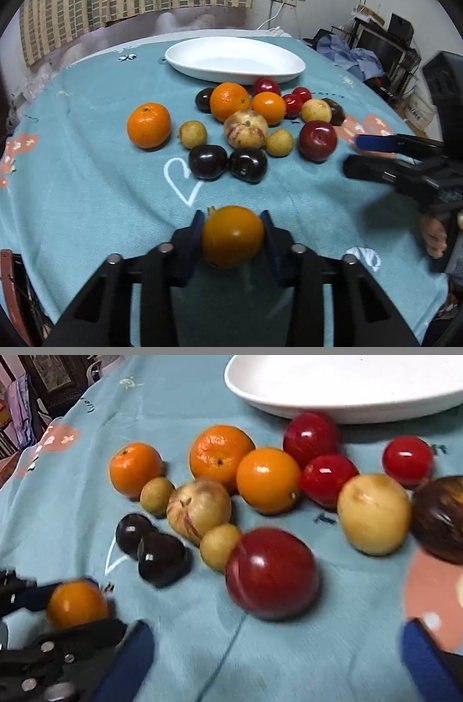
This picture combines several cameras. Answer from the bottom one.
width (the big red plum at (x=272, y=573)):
43 mm
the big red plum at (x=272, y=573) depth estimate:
130 mm
